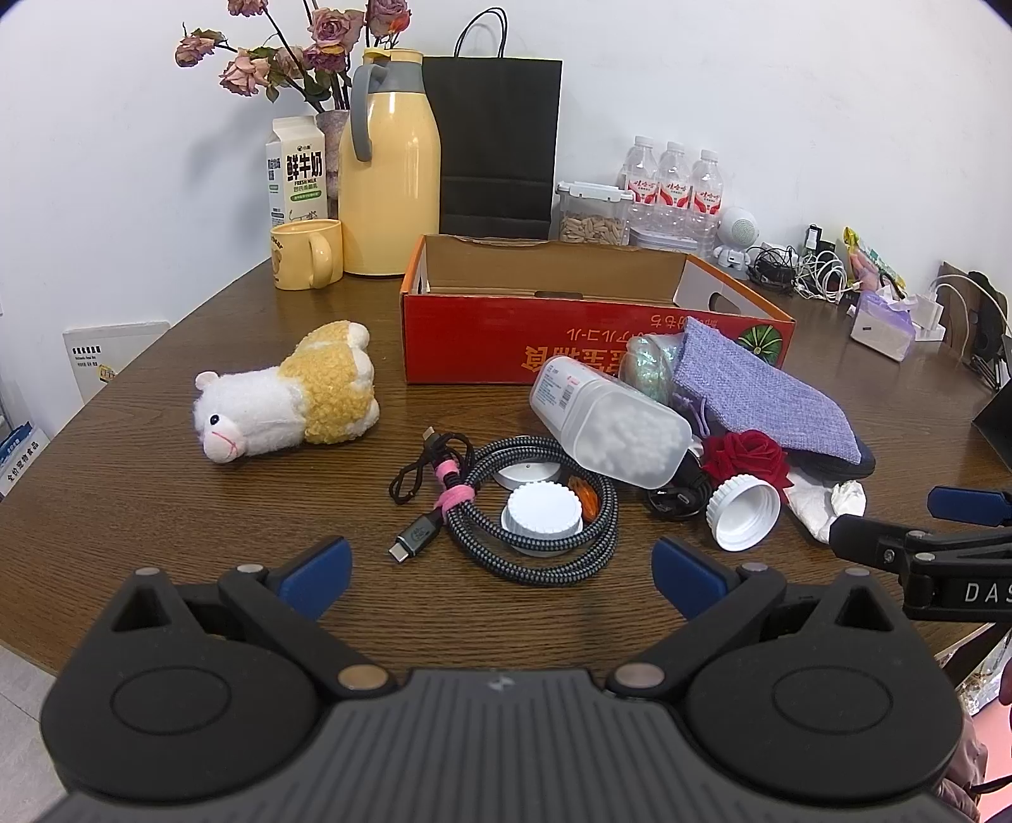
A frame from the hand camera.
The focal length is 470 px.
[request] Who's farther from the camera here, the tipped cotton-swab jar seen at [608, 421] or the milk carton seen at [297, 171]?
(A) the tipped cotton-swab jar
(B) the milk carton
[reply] B
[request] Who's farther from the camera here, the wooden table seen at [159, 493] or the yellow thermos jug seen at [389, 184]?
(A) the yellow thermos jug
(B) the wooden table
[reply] A
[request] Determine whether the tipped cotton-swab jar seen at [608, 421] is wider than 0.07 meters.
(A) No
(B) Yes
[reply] A
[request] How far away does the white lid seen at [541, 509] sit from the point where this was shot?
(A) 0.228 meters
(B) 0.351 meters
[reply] A
